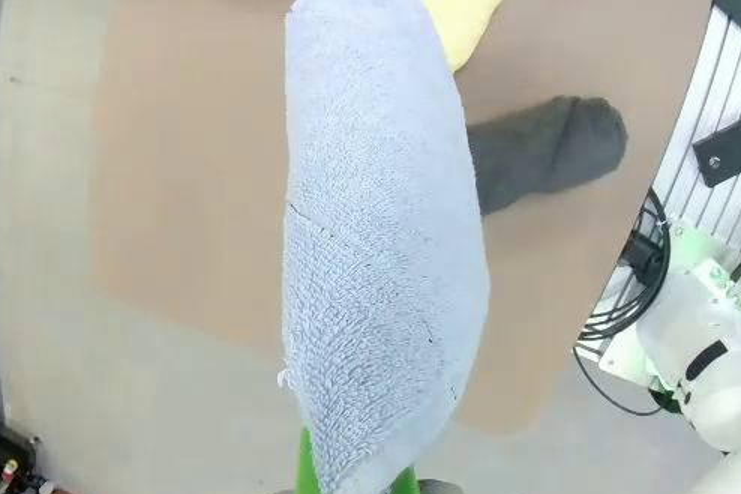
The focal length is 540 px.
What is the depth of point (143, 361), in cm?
190.1
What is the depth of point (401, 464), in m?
0.121
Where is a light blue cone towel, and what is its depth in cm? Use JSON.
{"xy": [383, 271], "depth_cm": 13.6}
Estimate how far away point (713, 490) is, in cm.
38.1
